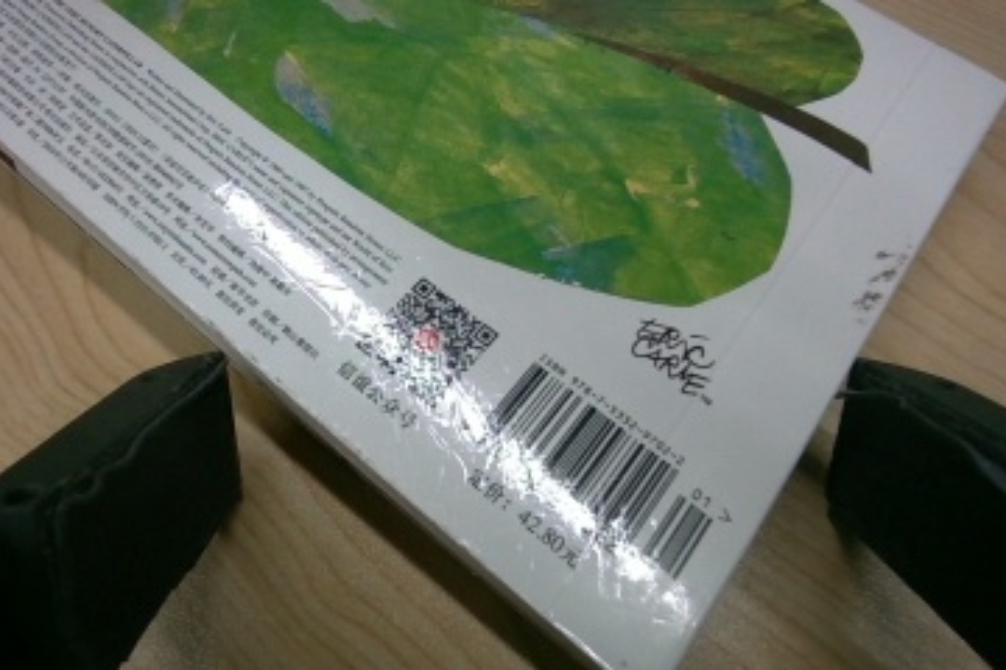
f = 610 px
### If you cut out the barcode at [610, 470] and the QR code and pasted them in a row reversing their left-to-right order, which would be leftmost, the QR code or the barcode?
The barcode

### Which way should I push the barcode to get it closer to the QR code: right or left, from the camera's view?
Left

